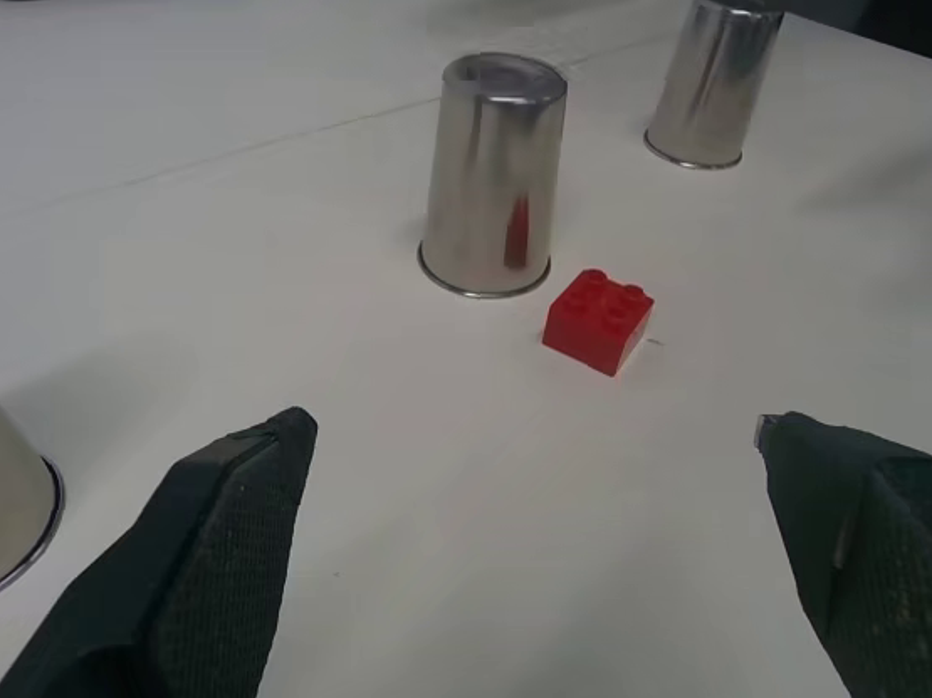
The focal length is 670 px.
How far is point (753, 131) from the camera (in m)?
0.431
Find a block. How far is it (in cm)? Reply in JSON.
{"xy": [598, 322], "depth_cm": 24.4}
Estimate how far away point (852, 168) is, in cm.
40.5
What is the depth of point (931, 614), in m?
0.063
